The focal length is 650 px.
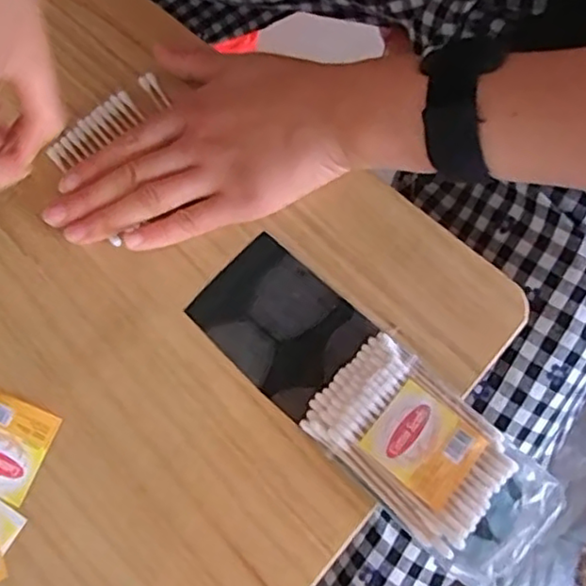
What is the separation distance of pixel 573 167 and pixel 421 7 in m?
0.18

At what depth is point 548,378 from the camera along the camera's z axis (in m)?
0.35

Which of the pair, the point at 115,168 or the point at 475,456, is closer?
the point at 475,456

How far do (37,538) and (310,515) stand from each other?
126 millimetres

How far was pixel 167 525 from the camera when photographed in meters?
0.31

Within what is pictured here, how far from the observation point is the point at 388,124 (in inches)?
11.68

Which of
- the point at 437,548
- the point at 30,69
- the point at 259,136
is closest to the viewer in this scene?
the point at 30,69

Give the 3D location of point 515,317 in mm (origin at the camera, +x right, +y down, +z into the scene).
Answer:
(109, 11, 333)

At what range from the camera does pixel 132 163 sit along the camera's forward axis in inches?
13.12

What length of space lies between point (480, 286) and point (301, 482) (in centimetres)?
13.0

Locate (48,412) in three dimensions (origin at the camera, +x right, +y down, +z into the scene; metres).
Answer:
(-0.119, 0.057, 0.319)

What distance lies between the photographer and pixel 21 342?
0.33 m

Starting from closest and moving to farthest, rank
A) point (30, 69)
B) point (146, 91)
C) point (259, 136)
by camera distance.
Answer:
1. point (30, 69)
2. point (259, 136)
3. point (146, 91)

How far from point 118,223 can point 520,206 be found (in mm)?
218

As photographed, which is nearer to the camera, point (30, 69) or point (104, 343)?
point (30, 69)

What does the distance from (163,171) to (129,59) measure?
9.1 centimetres

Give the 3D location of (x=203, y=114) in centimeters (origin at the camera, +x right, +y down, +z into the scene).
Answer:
(-4.7, -9.4, 33.5)

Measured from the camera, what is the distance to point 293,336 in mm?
333

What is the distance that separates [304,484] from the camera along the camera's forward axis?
31.3cm

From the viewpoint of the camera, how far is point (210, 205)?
0.33 meters

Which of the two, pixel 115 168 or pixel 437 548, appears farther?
pixel 115 168

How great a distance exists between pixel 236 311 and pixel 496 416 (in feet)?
0.47

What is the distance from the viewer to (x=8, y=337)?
33.1 centimetres
